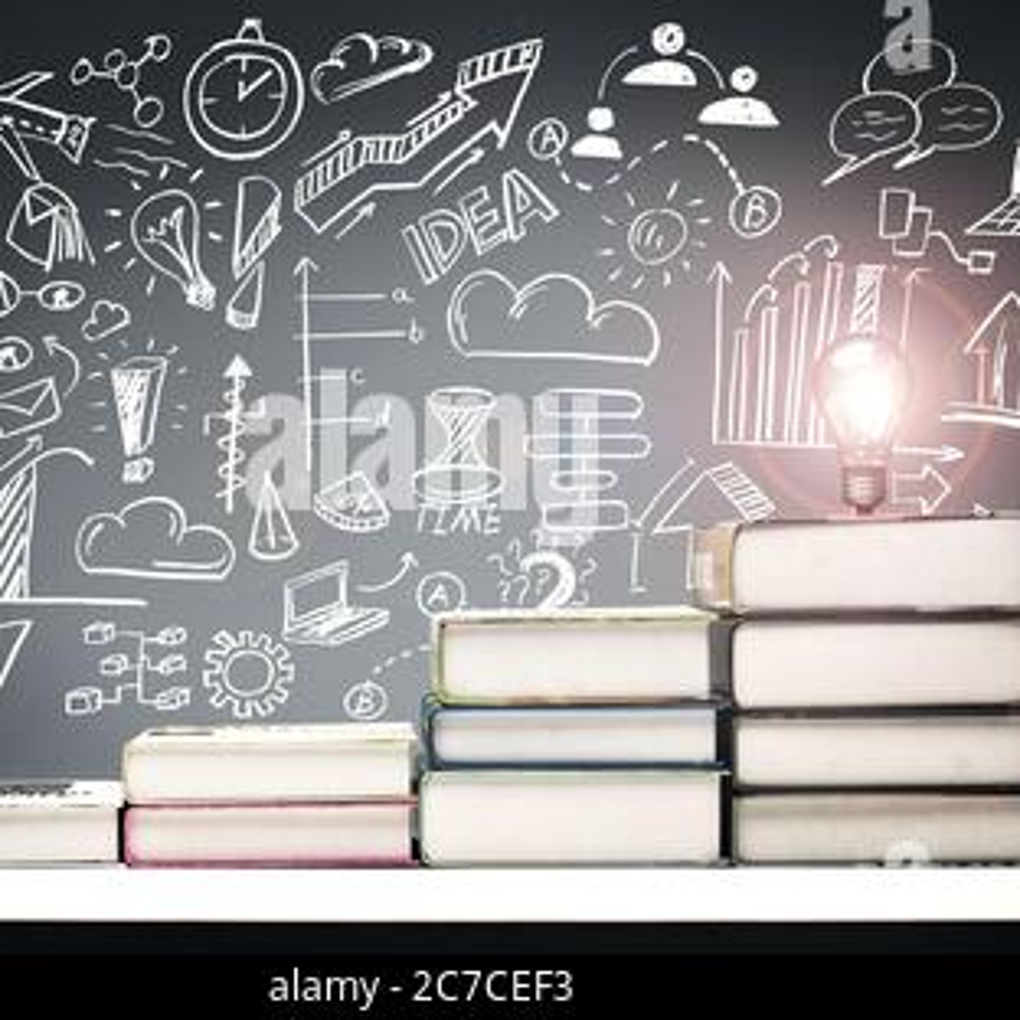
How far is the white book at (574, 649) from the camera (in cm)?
221.7
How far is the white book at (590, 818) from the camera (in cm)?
217.6
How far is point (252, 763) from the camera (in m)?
2.180
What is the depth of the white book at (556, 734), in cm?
218.9
